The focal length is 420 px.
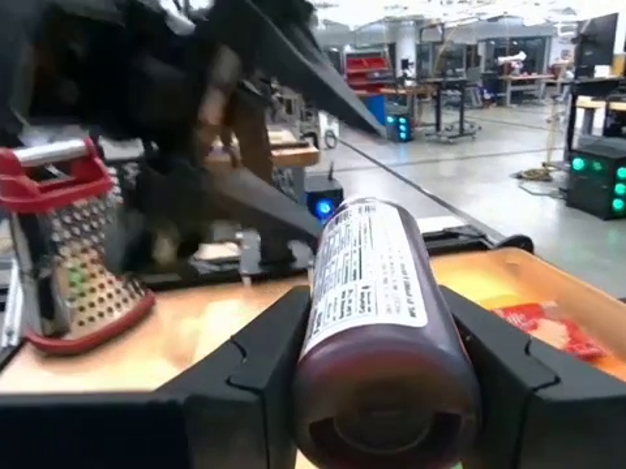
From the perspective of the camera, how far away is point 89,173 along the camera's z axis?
22.13 inches

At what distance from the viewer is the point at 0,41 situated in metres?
0.15

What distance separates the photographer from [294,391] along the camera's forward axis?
7.4 centimetres

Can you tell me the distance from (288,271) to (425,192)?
338.8cm

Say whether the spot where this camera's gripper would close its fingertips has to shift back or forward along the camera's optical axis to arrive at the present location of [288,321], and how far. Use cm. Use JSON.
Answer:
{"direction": "back", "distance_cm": 2.5}

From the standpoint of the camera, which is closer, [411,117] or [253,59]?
[253,59]

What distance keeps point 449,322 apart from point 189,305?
23.83 inches

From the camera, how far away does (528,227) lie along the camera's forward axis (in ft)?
9.72

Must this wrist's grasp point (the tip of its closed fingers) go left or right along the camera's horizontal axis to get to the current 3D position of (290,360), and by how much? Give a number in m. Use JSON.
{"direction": "left", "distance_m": 0.020}

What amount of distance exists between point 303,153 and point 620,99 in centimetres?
257.3

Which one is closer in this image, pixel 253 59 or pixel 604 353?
pixel 253 59

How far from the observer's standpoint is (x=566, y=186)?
10.892 feet

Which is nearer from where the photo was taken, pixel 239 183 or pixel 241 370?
pixel 241 370

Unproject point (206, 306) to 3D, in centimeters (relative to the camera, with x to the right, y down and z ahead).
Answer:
(-15.5, 10.6, 63.1)

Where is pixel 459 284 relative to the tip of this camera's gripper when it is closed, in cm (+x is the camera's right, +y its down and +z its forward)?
(18.9, 5.2, 47.2)

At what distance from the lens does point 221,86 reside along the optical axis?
185 millimetres

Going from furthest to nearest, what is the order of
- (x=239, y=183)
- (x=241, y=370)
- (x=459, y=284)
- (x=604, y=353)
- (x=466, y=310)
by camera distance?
1. (x=459, y=284)
2. (x=604, y=353)
3. (x=239, y=183)
4. (x=466, y=310)
5. (x=241, y=370)

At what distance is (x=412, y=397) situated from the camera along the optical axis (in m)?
0.07

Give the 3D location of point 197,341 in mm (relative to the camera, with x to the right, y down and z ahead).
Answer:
(-147, 138, 550)

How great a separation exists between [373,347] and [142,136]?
6.44 inches

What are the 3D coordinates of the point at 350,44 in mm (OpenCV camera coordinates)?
(495, -2494, 5511)

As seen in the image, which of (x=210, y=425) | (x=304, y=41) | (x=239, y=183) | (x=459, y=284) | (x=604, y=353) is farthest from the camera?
(x=459, y=284)

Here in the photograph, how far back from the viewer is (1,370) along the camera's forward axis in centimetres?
53.3

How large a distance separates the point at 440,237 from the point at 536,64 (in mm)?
5810

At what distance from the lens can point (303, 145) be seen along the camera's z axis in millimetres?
2015

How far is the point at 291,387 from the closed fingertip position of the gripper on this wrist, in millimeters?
40

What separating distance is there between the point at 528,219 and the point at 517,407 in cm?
342.8
